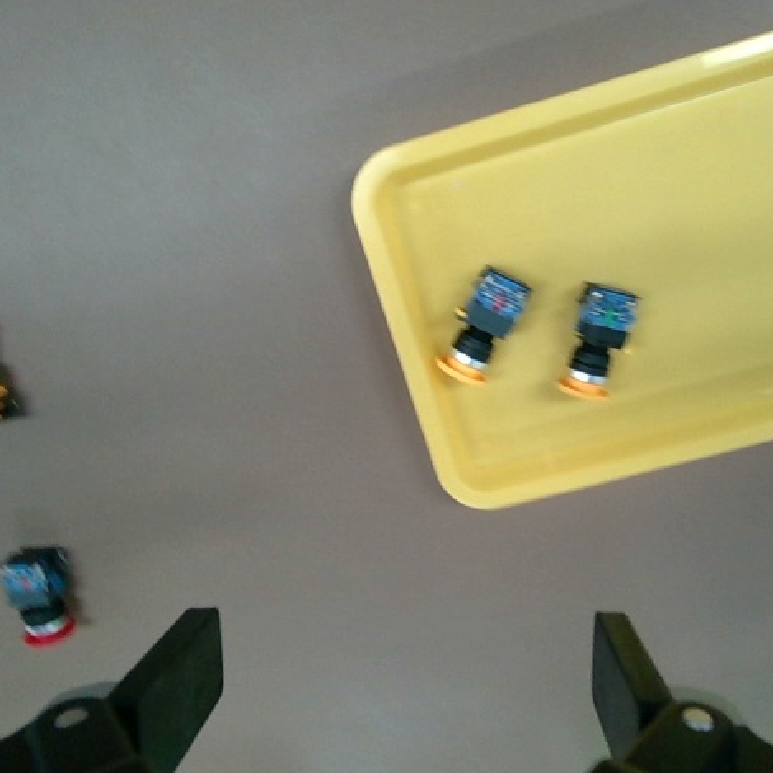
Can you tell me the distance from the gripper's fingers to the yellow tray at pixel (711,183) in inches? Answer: 14.9 inches
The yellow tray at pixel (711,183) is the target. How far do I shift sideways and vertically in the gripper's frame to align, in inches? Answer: 7.3 inches to the right / 6.7 inches up
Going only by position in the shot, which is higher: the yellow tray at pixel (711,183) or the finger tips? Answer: the yellow tray at pixel (711,183)
